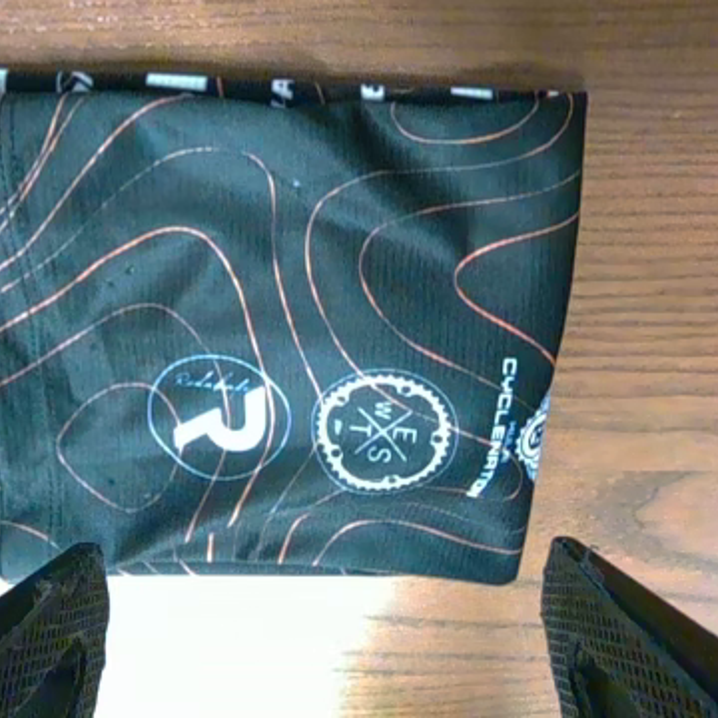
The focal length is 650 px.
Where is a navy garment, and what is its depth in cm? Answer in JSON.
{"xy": [148, 322], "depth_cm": 19.5}
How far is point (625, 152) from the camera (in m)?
0.201
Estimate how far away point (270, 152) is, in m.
0.183
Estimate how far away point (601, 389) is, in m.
0.228
